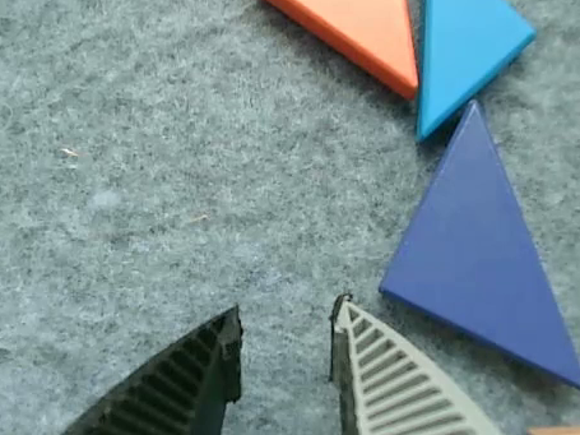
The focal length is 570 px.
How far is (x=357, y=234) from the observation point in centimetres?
13.8

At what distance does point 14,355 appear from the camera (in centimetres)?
14.2

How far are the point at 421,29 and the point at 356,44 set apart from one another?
0.017 meters

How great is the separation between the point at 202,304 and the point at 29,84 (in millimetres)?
74

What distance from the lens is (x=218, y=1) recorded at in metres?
0.150

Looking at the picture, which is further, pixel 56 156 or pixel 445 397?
pixel 56 156

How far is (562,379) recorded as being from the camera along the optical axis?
121 mm

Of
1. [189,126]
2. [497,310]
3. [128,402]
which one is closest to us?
[128,402]

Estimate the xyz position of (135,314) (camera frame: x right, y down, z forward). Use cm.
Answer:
(-3.8, 2.4, 14.1)

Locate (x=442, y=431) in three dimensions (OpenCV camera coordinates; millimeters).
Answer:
(24, 33, 89)

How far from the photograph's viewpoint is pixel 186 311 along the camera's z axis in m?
0.140

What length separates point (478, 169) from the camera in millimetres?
128

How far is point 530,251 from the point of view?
12.4 cm

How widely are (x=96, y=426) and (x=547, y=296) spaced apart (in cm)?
9.2

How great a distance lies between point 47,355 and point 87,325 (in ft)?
0.041

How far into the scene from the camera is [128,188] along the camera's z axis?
5.72 inches

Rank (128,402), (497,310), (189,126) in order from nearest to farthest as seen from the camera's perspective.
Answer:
(128,402) < (497,310) < (189,126)

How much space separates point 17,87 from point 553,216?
0.138 metres

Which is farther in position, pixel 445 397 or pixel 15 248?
pixel 15 248

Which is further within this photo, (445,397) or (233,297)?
(233,297)

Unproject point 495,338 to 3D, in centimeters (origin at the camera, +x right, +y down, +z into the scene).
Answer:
(4.3, 2.6, 12.2)

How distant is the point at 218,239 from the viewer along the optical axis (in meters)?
0.141
